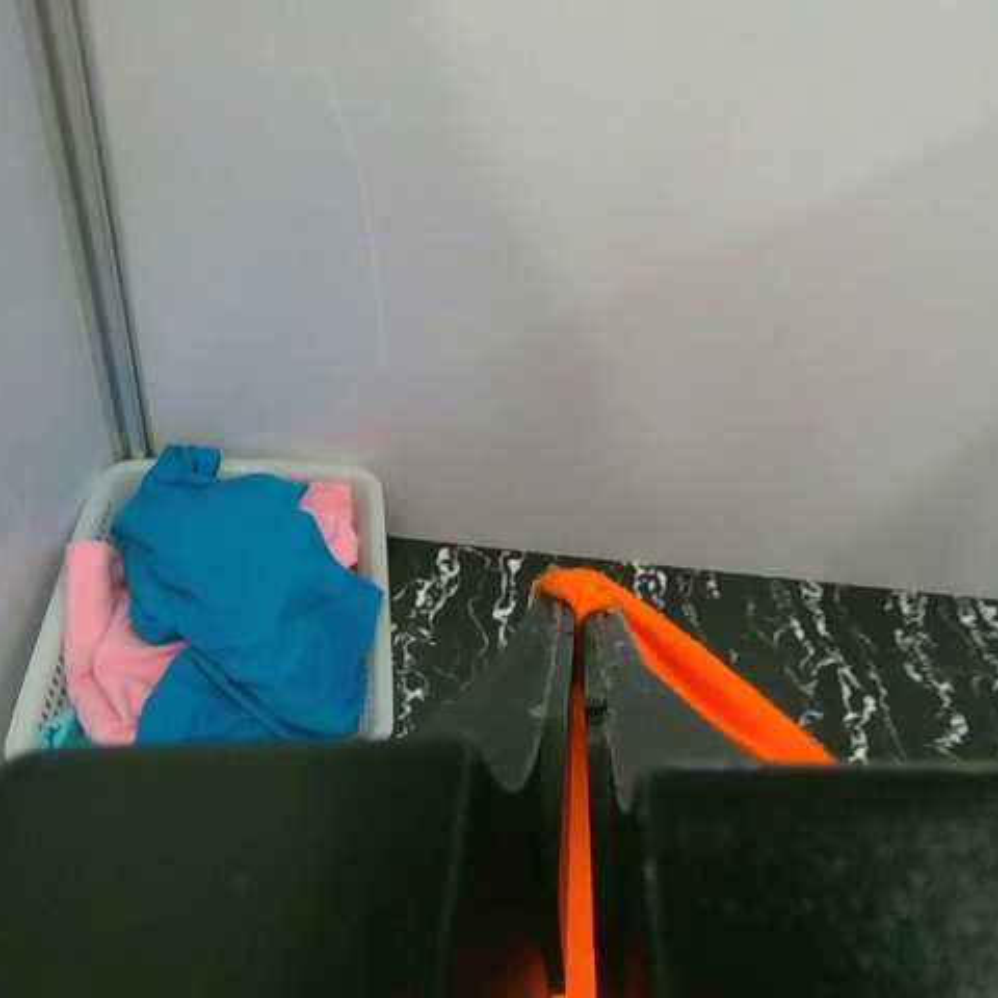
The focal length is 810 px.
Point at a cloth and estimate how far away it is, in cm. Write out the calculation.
Position in the image: (231, 572)
Endpoints: (129, 594), (378, 589)
Size in pixels = sqrt((378 - 129)^2 + (594 - 589)^2) = 249 px
True size ≈ 19.7 cm
Depth = focal length * true size / size in pixels = 810 * 19.7 / 249 = 64.1 cm
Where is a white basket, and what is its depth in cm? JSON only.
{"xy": [42, 697], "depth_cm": 58.8}
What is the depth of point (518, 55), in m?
0.597
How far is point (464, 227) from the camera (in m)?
0.683
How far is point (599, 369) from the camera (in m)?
0.790
